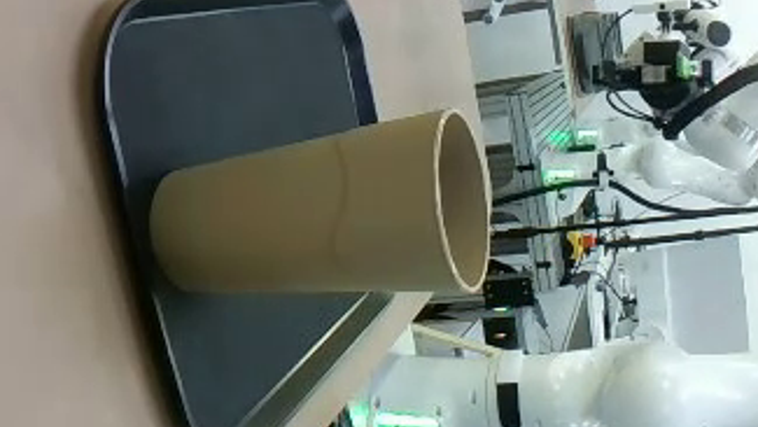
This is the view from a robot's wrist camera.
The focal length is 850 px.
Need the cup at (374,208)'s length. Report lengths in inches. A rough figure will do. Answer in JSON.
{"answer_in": 7}

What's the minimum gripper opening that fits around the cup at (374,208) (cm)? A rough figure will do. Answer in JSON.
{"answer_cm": 7}

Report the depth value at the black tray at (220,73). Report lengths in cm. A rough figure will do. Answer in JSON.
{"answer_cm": 49}

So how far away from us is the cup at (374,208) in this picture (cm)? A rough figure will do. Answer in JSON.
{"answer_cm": 37}

